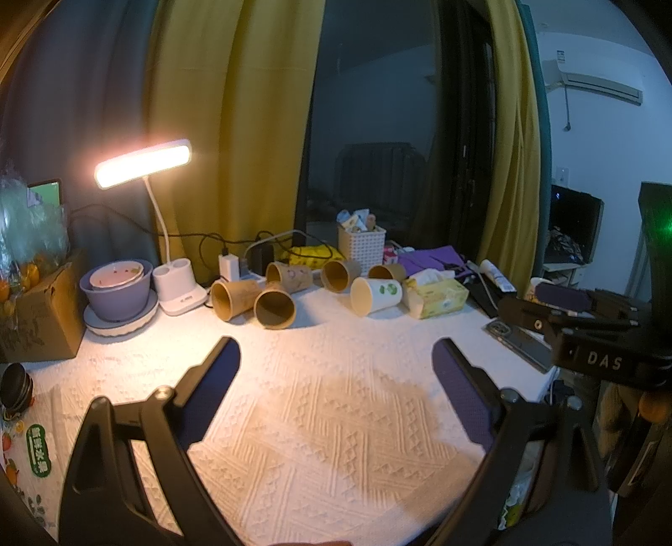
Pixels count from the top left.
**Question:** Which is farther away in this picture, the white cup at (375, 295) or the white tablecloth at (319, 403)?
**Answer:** Looks like the white cup.

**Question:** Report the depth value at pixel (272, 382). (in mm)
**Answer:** The camera is 317mm from pixel (272, 382).

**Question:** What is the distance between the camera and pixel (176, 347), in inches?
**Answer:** Roughly 13.7in from the viewpoint.

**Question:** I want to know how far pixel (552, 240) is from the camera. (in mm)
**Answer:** About 1185mm.

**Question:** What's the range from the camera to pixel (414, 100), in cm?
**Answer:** 90.0cm from the camera.

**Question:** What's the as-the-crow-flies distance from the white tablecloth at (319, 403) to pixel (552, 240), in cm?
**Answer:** My estimate is 170.0cm.

